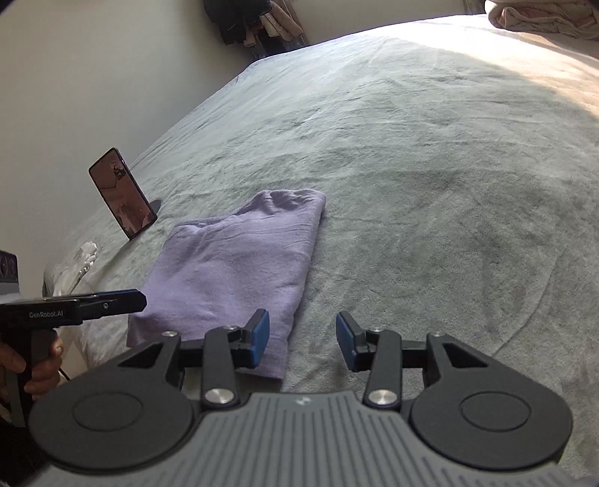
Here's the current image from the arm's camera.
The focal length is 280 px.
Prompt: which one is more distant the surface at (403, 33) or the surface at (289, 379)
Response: Of the surface at (403, 33) and the surface at (289, 379), the one farther from the camera is the surface at (403, 33).

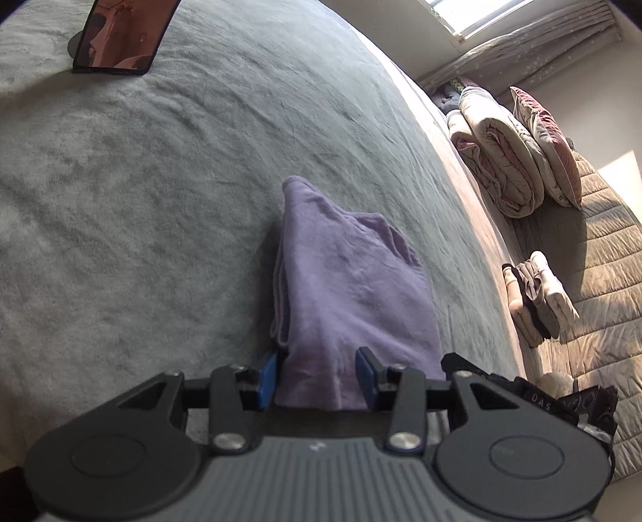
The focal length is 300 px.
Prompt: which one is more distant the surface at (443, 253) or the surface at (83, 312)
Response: Of the surface at (443, 253) and the surface at (83, 312), the one farther from the camera is the surface at (443, 253).

